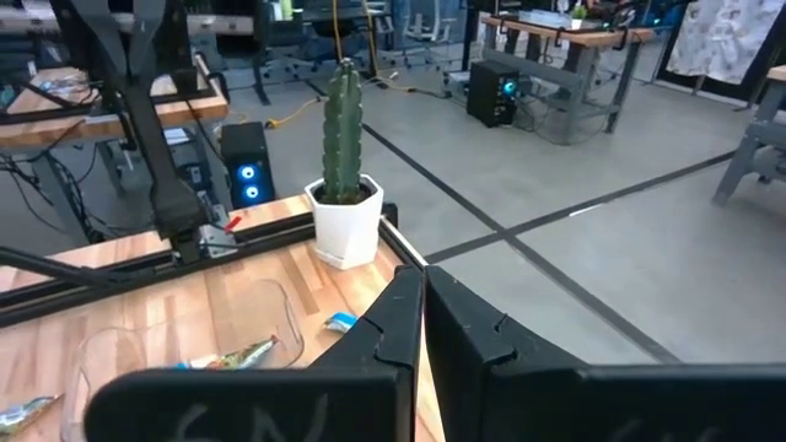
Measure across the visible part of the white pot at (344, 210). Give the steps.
Real size ≈ 12.2 cm
Edge pixels: (314, 225), (380, 219)
Size in the image = √((380 − 314)² + (225 − 219)²) = 66 px
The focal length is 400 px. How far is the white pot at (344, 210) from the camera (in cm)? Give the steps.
Distance = focal length × real size / size in the image = 400 × 12.2 / 66 = 73.9 cm
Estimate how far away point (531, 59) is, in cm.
351.9
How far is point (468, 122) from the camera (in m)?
3.76
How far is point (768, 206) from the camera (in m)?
2.52
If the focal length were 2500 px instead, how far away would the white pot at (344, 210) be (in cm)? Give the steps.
Distance = focal length × real size / size in the image = 2500 × 12.2 / 66 = 462.1 cm
